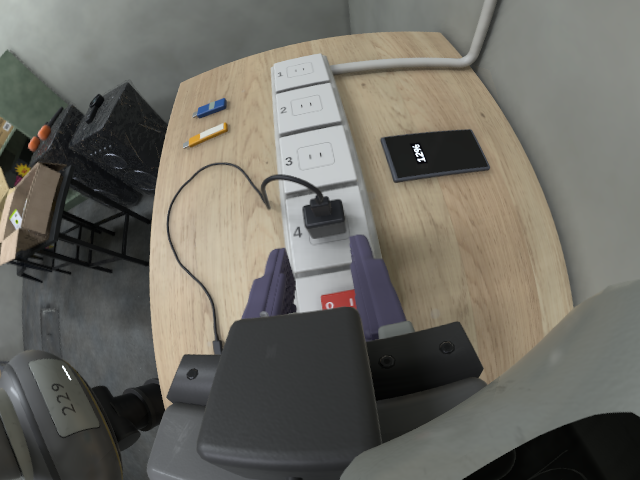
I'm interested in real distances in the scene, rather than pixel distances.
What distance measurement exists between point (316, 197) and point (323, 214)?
2.8 cm

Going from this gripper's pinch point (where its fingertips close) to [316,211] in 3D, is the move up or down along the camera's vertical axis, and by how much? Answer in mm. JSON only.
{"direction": "up", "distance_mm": 36}

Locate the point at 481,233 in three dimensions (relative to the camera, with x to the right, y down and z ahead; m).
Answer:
(0.204, -0.008, 0.273)

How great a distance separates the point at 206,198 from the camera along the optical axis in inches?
13.30

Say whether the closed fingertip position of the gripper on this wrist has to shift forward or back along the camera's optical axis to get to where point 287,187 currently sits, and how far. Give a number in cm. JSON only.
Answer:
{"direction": "forward", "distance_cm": 12.0}

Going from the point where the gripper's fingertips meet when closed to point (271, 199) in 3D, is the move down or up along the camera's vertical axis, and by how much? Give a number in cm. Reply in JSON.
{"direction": "up", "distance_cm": 6.6}

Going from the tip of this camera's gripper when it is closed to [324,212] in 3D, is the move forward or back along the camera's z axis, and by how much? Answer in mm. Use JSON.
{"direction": "forward", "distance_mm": 53}

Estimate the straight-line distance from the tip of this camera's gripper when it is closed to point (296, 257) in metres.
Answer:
0.101

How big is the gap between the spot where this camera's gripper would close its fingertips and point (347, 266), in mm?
102

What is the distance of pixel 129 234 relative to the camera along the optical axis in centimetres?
141.3

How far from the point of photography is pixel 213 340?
0.282 metres

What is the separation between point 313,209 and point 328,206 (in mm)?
12

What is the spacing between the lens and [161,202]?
1.151 feet

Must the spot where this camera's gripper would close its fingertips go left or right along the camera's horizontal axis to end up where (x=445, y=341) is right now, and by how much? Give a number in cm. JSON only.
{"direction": "right", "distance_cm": 3.5}

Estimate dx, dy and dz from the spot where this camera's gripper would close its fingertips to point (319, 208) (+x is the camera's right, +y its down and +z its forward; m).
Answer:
(-0.001, -0.038, 0.043)

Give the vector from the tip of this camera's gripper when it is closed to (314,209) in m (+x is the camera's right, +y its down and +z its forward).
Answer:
(-0.005, -0.037, 0.044)

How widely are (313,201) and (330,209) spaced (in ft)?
0.058

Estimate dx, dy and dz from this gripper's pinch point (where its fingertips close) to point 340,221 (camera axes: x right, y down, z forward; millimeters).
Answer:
(17, -29, 60)

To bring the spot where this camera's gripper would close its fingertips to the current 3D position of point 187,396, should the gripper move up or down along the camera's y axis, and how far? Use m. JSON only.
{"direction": "down", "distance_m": 0.035}

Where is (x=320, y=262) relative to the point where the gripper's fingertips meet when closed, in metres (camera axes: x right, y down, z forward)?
(0.000, 0.010, 0.093)
